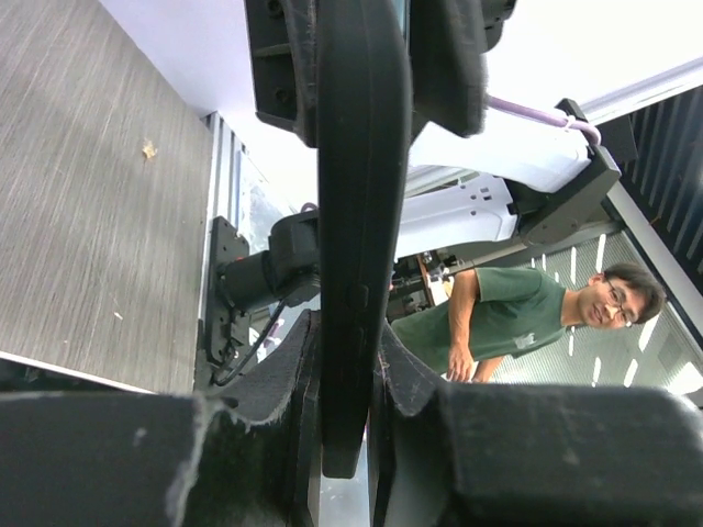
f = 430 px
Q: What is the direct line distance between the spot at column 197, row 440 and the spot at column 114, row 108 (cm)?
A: 50.2
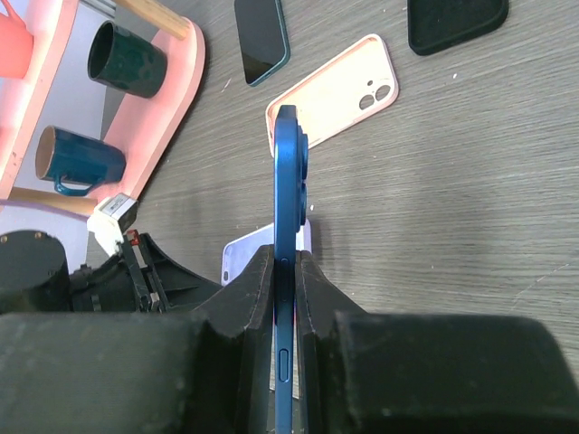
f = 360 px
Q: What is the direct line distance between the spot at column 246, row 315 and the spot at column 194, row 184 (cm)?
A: 45.2
